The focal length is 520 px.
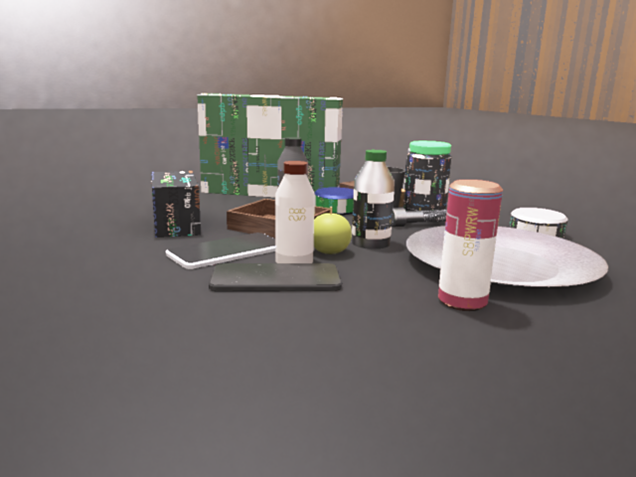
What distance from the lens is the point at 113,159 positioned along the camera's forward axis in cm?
146.9

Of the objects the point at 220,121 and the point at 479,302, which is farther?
the point at 220,121

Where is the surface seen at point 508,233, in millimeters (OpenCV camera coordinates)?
(291, -8, 791)

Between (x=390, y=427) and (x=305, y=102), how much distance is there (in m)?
0.742

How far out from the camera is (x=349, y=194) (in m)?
0.940

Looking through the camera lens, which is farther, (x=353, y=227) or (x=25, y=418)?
(x=353, y=227)

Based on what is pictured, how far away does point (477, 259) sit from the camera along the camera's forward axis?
1.750 ft

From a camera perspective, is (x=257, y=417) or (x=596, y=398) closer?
(x=257, y=417)

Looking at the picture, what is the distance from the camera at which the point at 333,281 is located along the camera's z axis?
1.980 ft

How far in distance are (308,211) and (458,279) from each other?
21.0 cm

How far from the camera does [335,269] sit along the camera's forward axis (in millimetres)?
642

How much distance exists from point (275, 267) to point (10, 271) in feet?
1.053

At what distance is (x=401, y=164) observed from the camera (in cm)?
152.4

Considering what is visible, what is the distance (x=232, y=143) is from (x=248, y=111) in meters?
0.073

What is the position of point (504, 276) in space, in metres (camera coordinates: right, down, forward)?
(0.232, 0.048, 0.646)

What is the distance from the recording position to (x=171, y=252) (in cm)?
68.6

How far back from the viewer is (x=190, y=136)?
6.789 ft

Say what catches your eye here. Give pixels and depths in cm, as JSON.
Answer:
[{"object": "can", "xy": [335, 200], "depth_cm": 92.2}, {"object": "bottle", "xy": [373, 203], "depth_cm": 73.1}, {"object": "box", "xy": [257, 141], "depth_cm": 102.9}]
